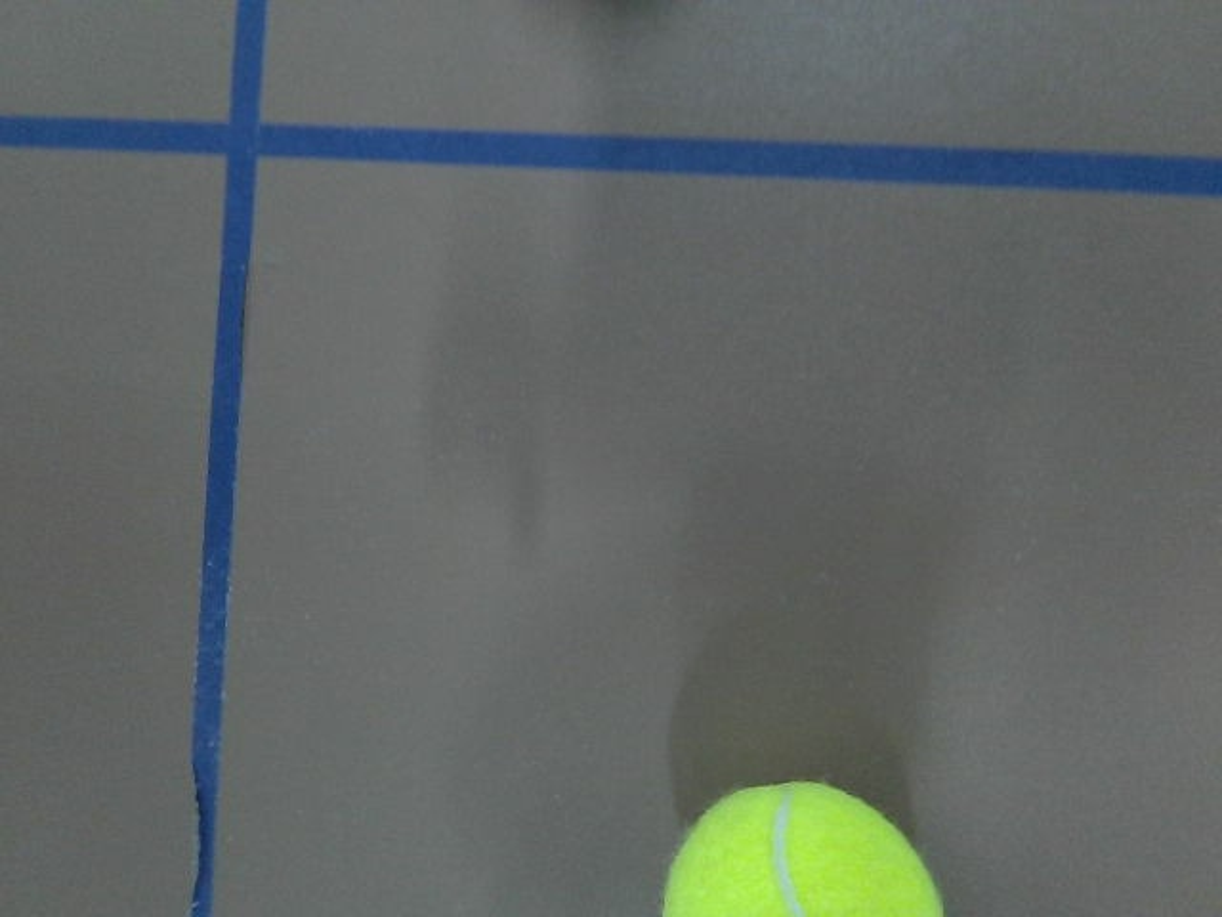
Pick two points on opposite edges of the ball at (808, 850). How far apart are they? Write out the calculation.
Real span ~ 5.8 cm
Endpoints: (680, 850), (911, 850)
Span in the image = 911 - 680 = 231 px
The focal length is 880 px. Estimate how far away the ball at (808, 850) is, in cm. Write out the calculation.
Depth = focal length * real span / span in the image = 880 * 5.8 / 231 = 22.1 cm
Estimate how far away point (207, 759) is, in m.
0.273
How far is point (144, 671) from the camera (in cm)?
27.5
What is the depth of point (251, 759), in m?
0.271
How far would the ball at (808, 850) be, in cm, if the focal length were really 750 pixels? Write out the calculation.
Depth = focal length * real span / span in the image = 750 * 5.8 / 231 = 18.8 cm
